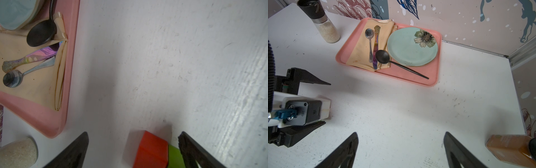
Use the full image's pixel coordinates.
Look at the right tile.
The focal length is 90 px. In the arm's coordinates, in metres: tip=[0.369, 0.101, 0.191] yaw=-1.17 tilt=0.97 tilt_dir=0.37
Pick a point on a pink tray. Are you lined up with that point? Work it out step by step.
Pink tray: pixel (434, 81)
Going straight down, the gripper lands at: (399, 138)
Offset right in the image ≈ 0.120 m
Offset up in the image ≈ 0.162 m
Image right, in the arm's axes = (cos(yaw), sin(yaw)) = (cos(-1.17), sin(-1.17)) = (0.390, -0.921)
Image up, in the arm's axes = (-sin(yaw), cos(yaw)) = (0.921, 0.390)
Move = offset right × image right + offset up × image up = 0.120 × (0.390, -0.921) + 0.162 × (0.921, 0.390) = (0.196, -0.047) m
New position = tip + move = (0.369, 0.101) + (0.196, -0.047) = (0.565, 0.054) m
Distance to move = √(0.196² + (-0.047)²) = 0.202 m
Lined up (within 0.02 m)? 0.202 ≥ 0.02, so no
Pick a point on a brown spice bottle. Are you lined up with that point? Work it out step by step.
Brown spice bottle: pixel (511, 151)
Going straight down, the gripper lands at: (399, 138)
Offset right in the image ≈ 0.228 m
Offset up in the image ≈ -0.020 m
Image right, in the arm's axes = (cos(yaw), sin(yaw)) = (cos(-1.17), sin(-1.17)) = (0.390, -0.921)
Image up, in the arm's axes = (-sin(yaw), cos(yaw)) = (0.921, 0.390)
Move = offset right × image right + offset up × image up = 0.228 × (0.390, -0.921) + (-0.020) × (0.921, 0.390) = (0.071, -0.218) m
New position = tip + move = (0.369, 0.101) + (0.071, -0.218) = (0.440, -0.117) m
Distance to move = √(0.071² + (-0.218)²) = 0.229 m
Lined up (within 0.02 m)? 0.229 ≥ 0.02, so no
